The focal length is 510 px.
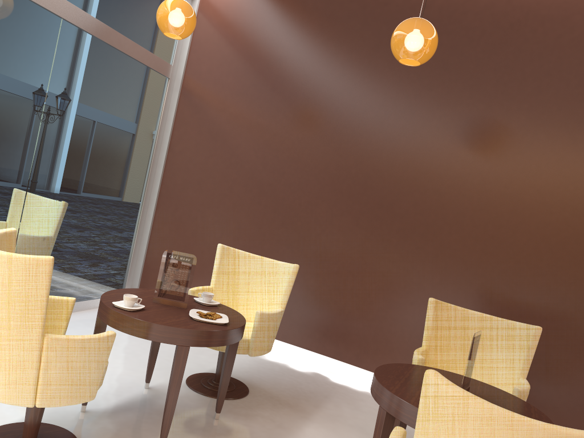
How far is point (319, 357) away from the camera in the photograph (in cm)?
497

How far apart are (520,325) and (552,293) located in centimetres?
81

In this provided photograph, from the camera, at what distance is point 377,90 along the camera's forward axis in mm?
4812

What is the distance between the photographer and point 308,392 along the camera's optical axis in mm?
4071

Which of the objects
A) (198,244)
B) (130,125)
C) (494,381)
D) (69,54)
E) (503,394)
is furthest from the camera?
(198,244)

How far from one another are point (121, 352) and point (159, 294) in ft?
4.16

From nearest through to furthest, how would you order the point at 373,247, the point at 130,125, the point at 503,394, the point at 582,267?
1. the point at 503,394
2. the point at 582,267
3. the point at 373,247
4. the point at 130,125

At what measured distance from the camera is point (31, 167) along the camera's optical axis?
4.03 metres

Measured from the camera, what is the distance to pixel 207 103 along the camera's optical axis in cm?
545

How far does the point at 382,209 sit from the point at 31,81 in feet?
10.2

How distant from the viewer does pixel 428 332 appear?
3497mm

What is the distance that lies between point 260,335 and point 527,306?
7.18ft

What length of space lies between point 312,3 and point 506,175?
101 inches

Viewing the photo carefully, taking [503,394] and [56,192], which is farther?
[56,192]

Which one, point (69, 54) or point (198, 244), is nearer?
point (69, 54)

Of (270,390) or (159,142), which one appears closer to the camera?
(270,390)

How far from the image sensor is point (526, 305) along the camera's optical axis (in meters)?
4.08

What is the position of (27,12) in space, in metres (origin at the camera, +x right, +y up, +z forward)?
(-1.94, 1.51, 3.71)

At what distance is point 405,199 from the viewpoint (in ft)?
15.2

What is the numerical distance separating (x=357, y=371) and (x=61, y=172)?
3.23m

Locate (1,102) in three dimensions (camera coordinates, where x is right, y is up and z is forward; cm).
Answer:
(-210, 84, 367)

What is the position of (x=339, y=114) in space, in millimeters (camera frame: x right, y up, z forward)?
(460, 1023, 4944)

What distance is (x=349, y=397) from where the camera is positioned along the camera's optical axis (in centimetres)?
415
